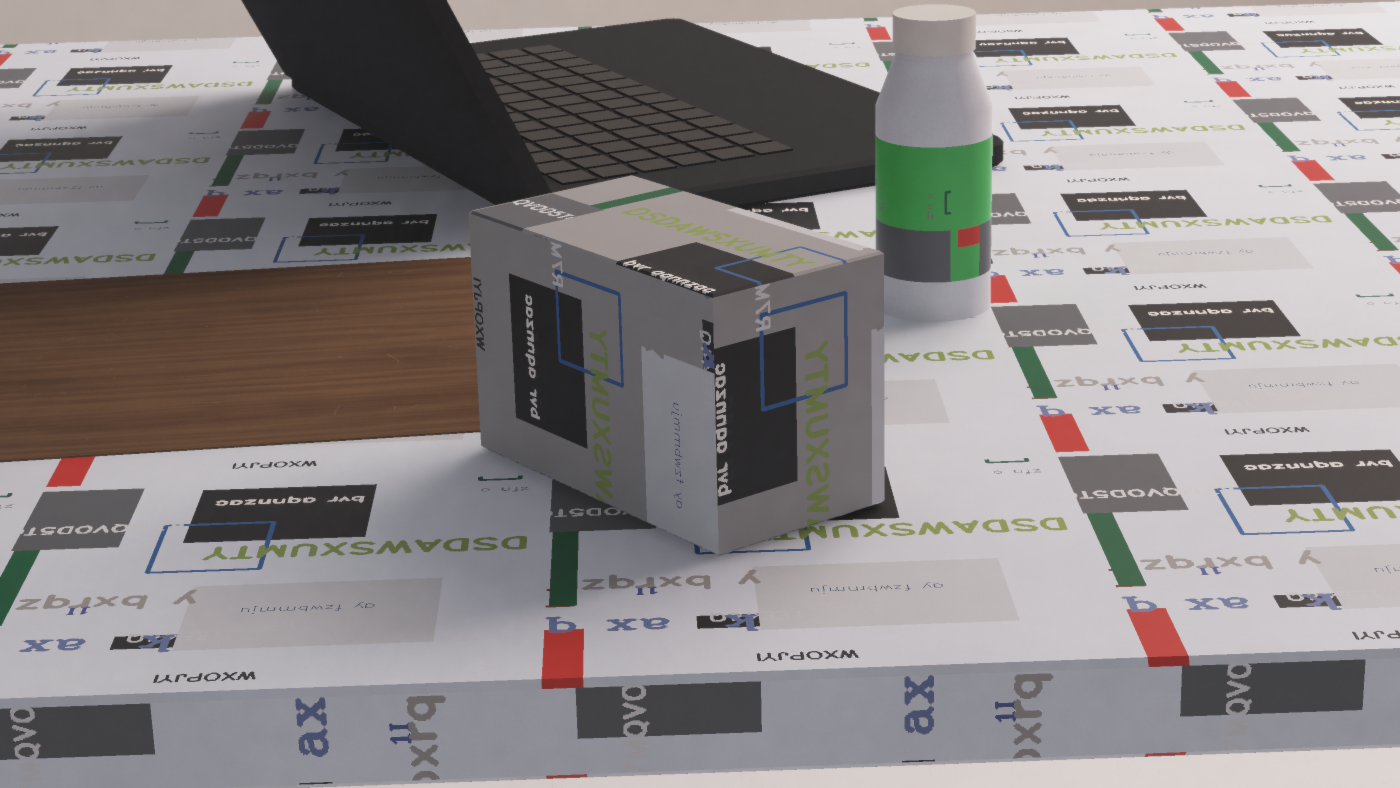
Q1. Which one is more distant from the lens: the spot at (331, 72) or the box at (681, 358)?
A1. spot at (331, 72)

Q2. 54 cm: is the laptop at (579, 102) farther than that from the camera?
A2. Yes.

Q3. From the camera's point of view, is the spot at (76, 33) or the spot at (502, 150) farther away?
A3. spot at (76, 33)

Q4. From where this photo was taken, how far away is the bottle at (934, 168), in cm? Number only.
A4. 97.8

